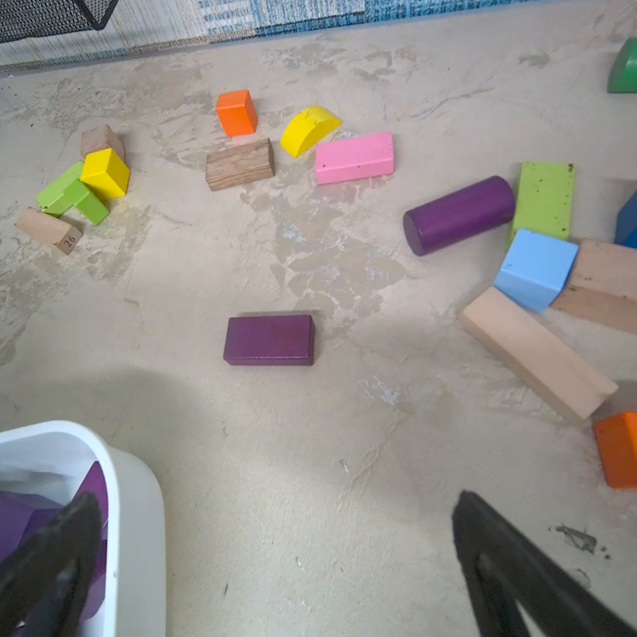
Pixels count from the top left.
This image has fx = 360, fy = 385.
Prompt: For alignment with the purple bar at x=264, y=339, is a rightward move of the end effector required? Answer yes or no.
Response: No.

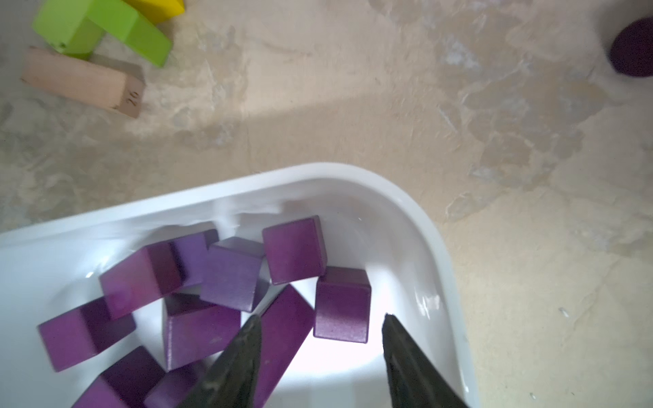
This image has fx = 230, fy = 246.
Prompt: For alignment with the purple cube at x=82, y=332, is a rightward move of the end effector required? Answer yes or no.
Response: No.

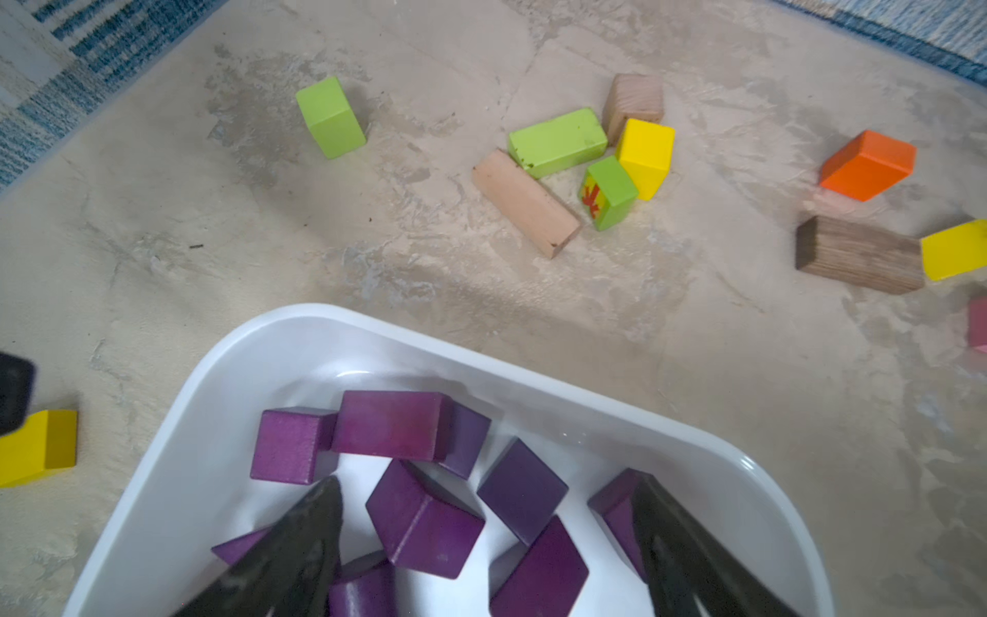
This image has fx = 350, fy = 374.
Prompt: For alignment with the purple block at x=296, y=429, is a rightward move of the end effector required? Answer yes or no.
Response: No.

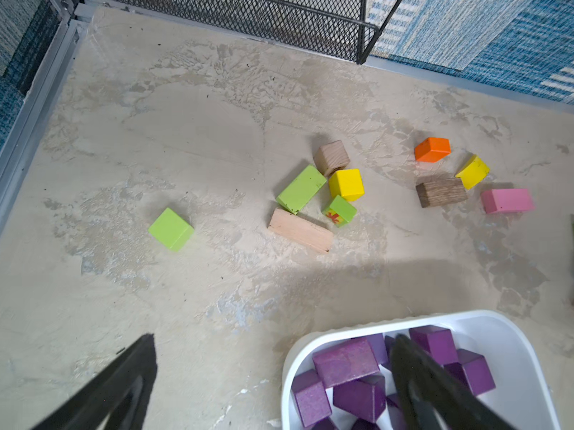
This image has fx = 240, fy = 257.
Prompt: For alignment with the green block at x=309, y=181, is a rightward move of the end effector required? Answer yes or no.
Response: Yes.

